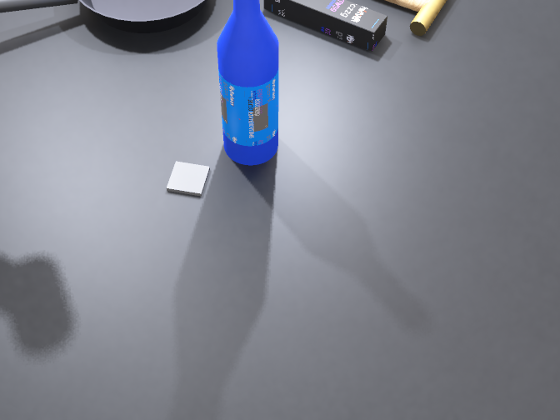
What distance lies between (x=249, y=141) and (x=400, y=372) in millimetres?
363

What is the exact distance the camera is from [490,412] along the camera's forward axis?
0.981 metres

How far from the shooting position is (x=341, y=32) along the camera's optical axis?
4.384ft

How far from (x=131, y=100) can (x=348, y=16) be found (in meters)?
0.352

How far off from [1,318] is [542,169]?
2.407ft

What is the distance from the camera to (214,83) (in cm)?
128.9

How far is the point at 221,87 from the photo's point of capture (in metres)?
1.107

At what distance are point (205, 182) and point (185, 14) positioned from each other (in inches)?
12.06

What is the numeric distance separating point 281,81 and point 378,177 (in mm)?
225

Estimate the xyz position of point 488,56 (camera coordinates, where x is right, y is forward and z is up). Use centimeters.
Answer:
(31.7, 132.8, 23.4)

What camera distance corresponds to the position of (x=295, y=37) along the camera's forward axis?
135.0 cm

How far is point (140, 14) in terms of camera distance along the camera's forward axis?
1.375 m

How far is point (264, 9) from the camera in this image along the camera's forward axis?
4.558 ft

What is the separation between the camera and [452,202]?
3.801 feet

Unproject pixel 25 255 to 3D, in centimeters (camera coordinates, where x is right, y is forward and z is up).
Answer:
(-32.2, 110.5, -5.7)

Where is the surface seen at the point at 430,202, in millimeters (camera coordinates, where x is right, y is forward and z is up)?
(200, 1159, 11)

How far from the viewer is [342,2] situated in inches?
52.81
